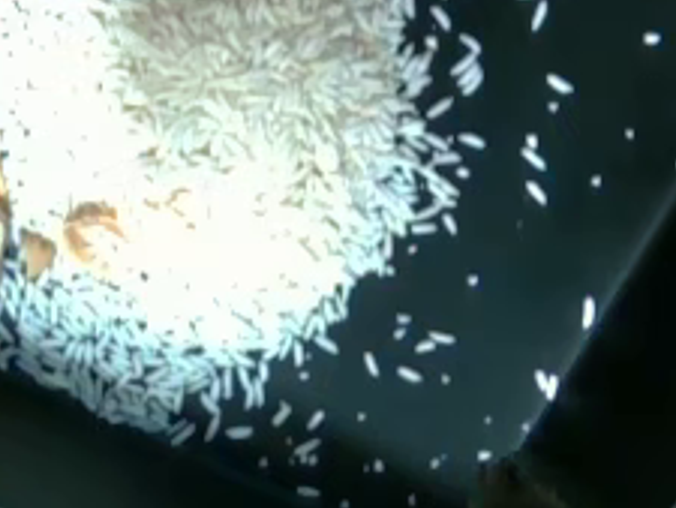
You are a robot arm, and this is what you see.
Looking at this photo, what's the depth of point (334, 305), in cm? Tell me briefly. The distance from the camera to point (334, 305) is 23.5 centimetres.
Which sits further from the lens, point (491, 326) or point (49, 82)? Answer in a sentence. In terms of distance to the camera, between point (49, 82) and point (491, 326) the larger belongs to point (491, 326).
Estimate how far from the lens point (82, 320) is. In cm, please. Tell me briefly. Point (82, 320) is at a depth of 22.1 centimetres.
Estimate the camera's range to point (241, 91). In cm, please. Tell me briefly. Point (241, 91) sits 21.2 centimetres from the camera.
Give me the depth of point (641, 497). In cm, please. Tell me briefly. The depth of point (641, 497) is 23.3 centimetres.
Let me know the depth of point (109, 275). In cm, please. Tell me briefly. The z-distance from the camera to point (109, 275) is 21.8 centimetres.
